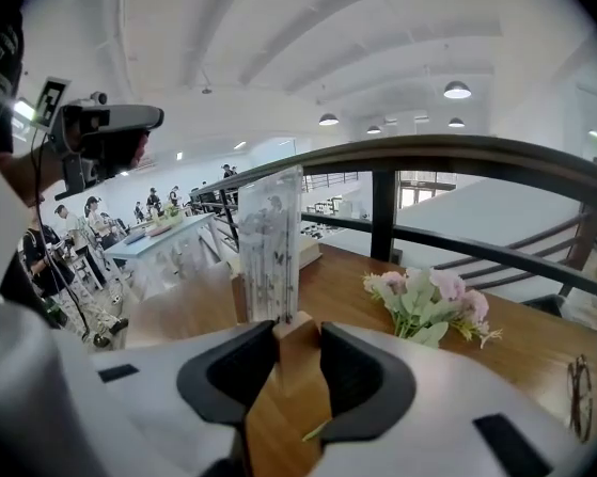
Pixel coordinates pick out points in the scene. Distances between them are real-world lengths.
The distance of the spot at (390, 283) from the spot at (188, 333) is about 384 mm.
When the spot at (198, 265) and the spot at (188, 333) are compared by camera distance, the farther is the spot at (198, 265).
In camera coordinates, the spot at (352, 300) has a depth of 277 mm.
Seen from the camera, the spot at (413, 107) lies further off than the spot at (390, 283) by about 3483 mm.
From the camera's viewpoint, the farther of the spot at (313, 244) and the spot at (248, 120) is the spot at (248, 120).
